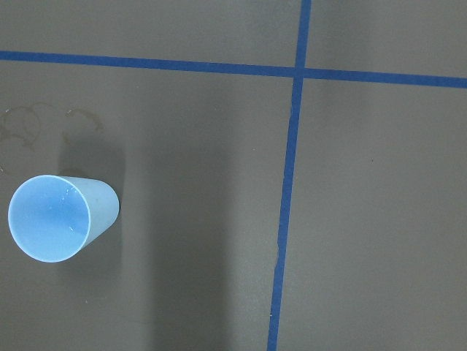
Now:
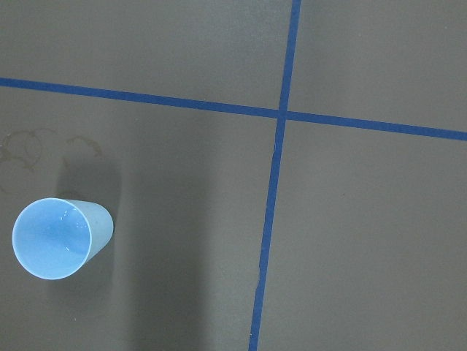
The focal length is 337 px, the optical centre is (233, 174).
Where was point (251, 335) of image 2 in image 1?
[271, 316]
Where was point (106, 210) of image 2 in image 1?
[111, 188]
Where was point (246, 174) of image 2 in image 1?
[260, 142]
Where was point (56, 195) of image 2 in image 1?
[56, 173]
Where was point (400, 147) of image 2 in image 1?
[438, 103]
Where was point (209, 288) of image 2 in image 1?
[224, 267]
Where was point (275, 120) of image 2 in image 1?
[291, 79]
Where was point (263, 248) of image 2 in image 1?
[281, 223]
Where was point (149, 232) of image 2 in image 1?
[157, 209]
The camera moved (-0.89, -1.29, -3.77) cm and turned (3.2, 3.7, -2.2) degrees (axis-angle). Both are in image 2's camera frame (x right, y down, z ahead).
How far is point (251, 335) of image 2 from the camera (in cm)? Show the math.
Same point in image 1: (271, 316)
Lens distortion: small
With the camera's turn undone = (271, 316) rotated by (-3.2, -3.7, 2.2) degrees = (244, 339)
Disparity in x = 244 - 251 = -7 px, too small to triangulate
Depth by eye ~ 39.5 cm
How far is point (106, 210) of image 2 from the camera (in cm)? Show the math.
Same point in image 1: (111, 188)
Lens distortion: small
With the camera's turn undone = (111, 188) rotated by (-3.2, -3.7, 2.2) degrees = (84, 202)
Disparity in x = 84 - 106 = -22 px
Pixels from centre = 84 - 233 = -149 px
Depth = (focal length * move right - pixels from centre * move ahead) / disparity = (337 * (-0.89) - (-149) * (-3.77)) / (-22) = (-299.93 - 561.73) / (-22) = -861.66 / (-22) = 39.2 cm
